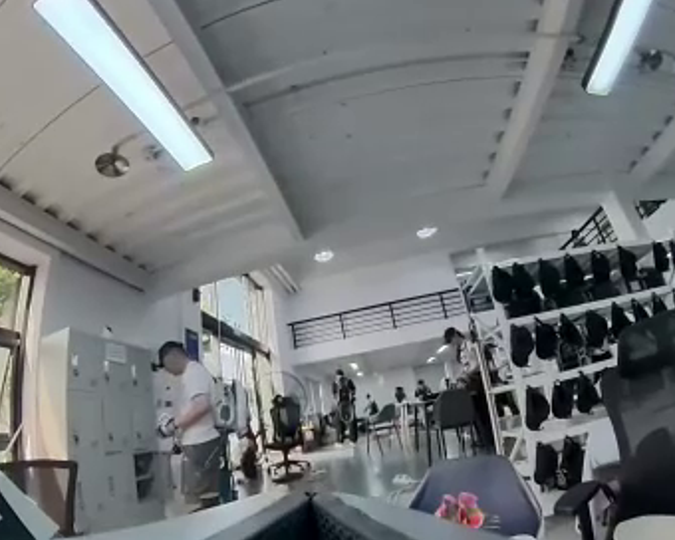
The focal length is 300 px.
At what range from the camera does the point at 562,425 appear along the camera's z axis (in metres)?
1.546

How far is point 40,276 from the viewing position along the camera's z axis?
1.946 m

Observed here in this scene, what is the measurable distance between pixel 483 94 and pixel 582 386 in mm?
2095

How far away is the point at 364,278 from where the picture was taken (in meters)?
5.418

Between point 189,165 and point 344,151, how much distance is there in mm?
1180

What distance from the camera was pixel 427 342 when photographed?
502.3 cm

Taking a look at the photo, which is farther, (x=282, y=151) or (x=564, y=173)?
(x=564, y=173)

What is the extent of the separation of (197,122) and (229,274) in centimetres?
169.5

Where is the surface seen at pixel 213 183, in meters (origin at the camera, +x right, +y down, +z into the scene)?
(-0.990, -0.737, 2.380)

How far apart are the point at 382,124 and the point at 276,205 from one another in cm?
101.3

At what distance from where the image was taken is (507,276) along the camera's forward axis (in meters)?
2.009

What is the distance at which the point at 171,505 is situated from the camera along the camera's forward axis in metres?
1.877

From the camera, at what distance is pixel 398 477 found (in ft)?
8.149

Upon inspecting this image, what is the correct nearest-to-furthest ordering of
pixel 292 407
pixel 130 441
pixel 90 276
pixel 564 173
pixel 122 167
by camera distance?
pixel 122 167 < pixel 130 441 < pixel 90 276 < pixel 564 173 < pixel 292 407

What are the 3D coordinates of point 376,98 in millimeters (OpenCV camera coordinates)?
(267, -1161, 1996)

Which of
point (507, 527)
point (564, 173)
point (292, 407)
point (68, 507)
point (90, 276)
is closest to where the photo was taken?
point (507, 527)

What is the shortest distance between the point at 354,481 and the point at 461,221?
9.625 feet

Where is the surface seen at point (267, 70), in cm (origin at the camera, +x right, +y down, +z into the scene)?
(-38.6, -120.2, 168.8)

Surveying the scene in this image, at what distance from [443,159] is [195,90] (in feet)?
6.535

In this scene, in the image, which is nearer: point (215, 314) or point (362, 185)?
point (362, 185)

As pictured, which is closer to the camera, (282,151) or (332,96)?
(332,96)

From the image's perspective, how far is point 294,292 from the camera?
18.070ft

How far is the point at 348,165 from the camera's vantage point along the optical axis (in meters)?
2.535
